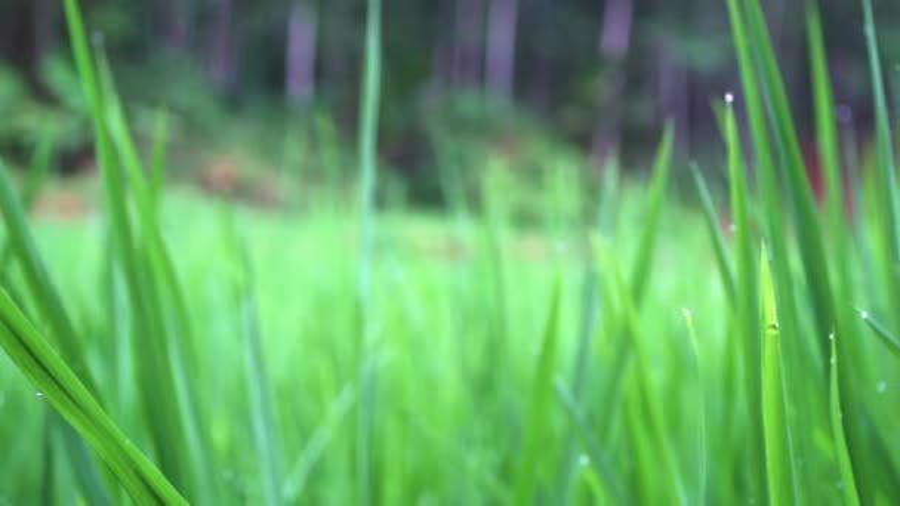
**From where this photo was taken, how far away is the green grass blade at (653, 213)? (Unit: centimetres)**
103.9

